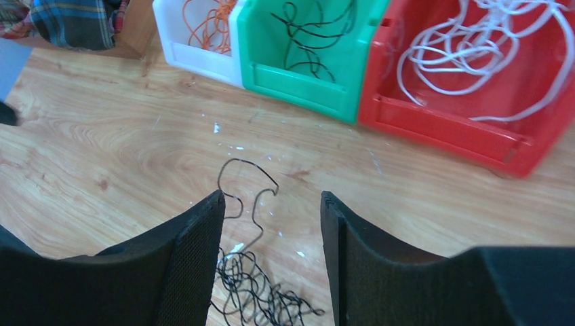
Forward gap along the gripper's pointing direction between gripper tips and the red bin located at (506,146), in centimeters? 4.6
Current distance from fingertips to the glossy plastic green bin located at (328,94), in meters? 0.126
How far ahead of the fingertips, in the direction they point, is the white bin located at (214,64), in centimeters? 19.0
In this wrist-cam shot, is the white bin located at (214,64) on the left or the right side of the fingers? left
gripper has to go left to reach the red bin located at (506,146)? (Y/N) N
